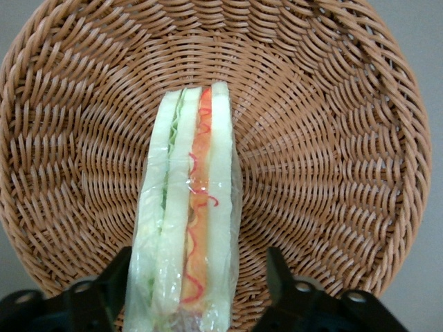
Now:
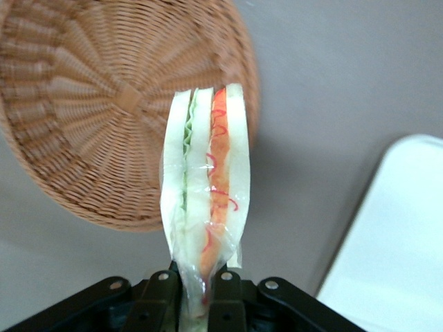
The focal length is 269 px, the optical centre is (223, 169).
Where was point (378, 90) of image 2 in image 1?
out of view
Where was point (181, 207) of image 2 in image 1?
moved
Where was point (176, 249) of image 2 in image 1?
moved
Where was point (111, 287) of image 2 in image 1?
on the gripper
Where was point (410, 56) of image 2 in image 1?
out of view
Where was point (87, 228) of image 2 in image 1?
hidden
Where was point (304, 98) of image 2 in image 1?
[419, 236]
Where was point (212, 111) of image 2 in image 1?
moved
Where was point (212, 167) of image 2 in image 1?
moved
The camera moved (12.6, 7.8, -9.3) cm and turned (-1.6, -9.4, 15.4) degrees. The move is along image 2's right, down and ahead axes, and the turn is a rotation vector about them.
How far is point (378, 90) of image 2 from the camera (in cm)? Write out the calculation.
Same point in image 1: out of view, so can't triangulate
Estimated depth ~ 28.2 cm
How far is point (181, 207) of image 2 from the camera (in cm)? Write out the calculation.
Same point in image 1: it moved, so can't triangulate
Estimated depth ~ 13.8 cm
